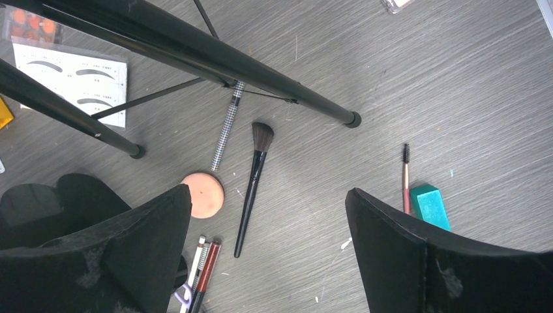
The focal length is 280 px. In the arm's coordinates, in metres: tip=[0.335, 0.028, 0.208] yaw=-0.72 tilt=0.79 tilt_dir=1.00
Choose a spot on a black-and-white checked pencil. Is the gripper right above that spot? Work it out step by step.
Black-and-white checked pencil: at (226, 127)
Spot straight below the gripper: (294, 159)
Error right in the image ≈ -0.080 m
Error up in the image ≈ 0.039 m
Image right, in the arm's axes = (cos(yaw), sin(yaw)) = (cos(-0.72), sin(-0.72)) = (0.752, -0.659)
Image up, in the arm's axes = (-sin(yaw), cos(yaw)) = (0.659, 0.752)
Move = error right × image right + error up × image up = -0.080 × (0.752, -0.659) + 0.039 × (0.659, 0.752) = (-0.034, 0.082) m
New position = tip + move = (0.335, 0.028) + (-0.034, 0.082) = (0.301, 0.110) m
Distance to move = √((-0.034)² + 0.082²) = 0.089 m
Lined up (within 0.02 m)? 0.089 ≥ 0.02, so no
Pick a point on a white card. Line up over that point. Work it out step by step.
White card: at (72, 81)
Spot straight below the gripper: (294, 159)
Error right in the image ≈ -0.284 m
Error up in the image ≈ 0.097 m
Image right, in the arm's axes = (cos(yaw), sin(yaw)) = (cos(-0.72), sin(-0.72)) = (0.752, -0.659)
Image up, in the arm's axes = (-sin(yaw), cos(yaw)) = (0.659, 0.752)
Move = error right × image right + error up × image up = -0.284 × (0.752, -0.659) + 0.097 × (0.659, 0.752) = (-0.150, 0.260) m
New position = tip + move = (0.335, 0.028) + (-0.150, 0.260) = (0.185, 0.288) m
Distance to move = √((-0.150)² + 0.260²) = 0.300 m
Lined up already (within 0.02 m)? 0.300 ≥ 0.02, so no
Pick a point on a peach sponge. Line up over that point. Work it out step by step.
Peach sponge: at (203, 194)
Spot straight below the gripper: (294, 159)
Error right in the image ≈ -0.111 m
Error up in the image ≈ -0.044 m
Image right, in the arm's axes = (cos(yaw), sin(yaw)) = (cos(-0.72), sin(-0.72)) = (0.752, -0.659)
Image up, in the arm's axes = (-sin(yaw), cos(yaw)) = (0.659, 0.752)
Move = error right × image right + error up × image up = -0.111 × (0.752, -0.659) + (-0.044) × (0.659, 0.752) = (-0.112, 0.040) m
New position = tip + move = (0.335, 0.028) + (-0.112, 0.040) = (0.223, 0.068) m
Distance to move = √((-0.112)² + 0.040²) = 0.119 m
Lined up already (within 0.02 m)? 0.119 ≥ 0.02, so no
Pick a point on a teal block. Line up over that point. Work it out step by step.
Teal block: at (430, 205)
Spot straight below the gripper: (294, 159)
Error right in the image ≈ 0.151 m
Error up in the image ≈ -0.046 m
Image right, in the arm's axes = (cos(yaw), sin(yaw)) = (cos(-0.72), sin(-0.72)) = (0.752, -0.659)
Image up, in the arm's axes = (-sin(yaw), cos(yaw)) = (0.659, 0.752)
Move = error right × image right + error up × image up = 0.151 × (0.752, -0.659) + (-0.046) × (0.659, 0.752) = (0.083, -0.134) m
New position = tip + move = (0.335, 0.028) + (0.083, -0.134) = (0.418, -0.106) m
Distance to move = √(0.083² + (-0.134)²) = 0.158 m
Lined up already (within 0.02 m)? 0.158 ≥ 0.02, so no
